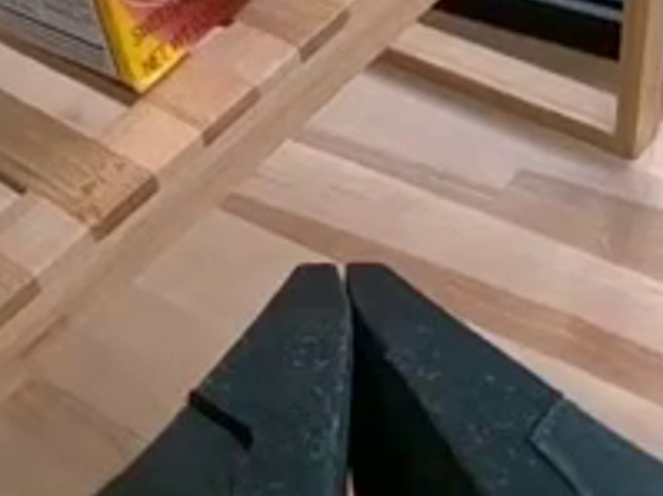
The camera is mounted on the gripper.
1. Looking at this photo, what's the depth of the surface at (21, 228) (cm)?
18.2
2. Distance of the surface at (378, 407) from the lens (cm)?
8.8
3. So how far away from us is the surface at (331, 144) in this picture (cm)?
42.8
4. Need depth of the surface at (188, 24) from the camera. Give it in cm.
20.4
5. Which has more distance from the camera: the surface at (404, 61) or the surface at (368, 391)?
surface at (404, 61)
